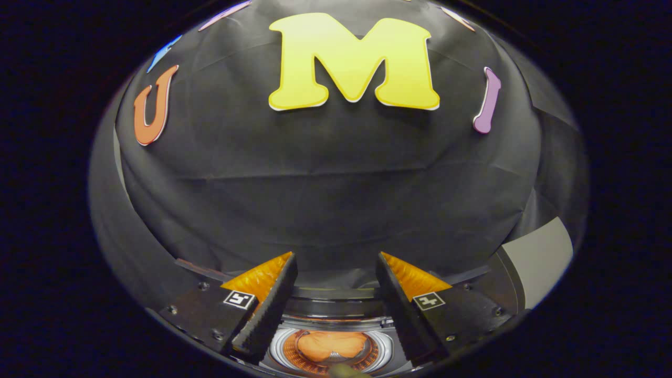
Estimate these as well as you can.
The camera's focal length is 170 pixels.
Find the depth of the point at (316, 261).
66.3 centimetres

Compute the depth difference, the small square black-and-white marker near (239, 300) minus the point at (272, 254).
-56.0 centimetres

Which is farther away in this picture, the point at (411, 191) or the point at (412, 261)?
the point at (412, 261)

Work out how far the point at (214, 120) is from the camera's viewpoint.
27.9 centimetres

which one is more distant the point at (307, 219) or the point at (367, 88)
the point at (307, 219)

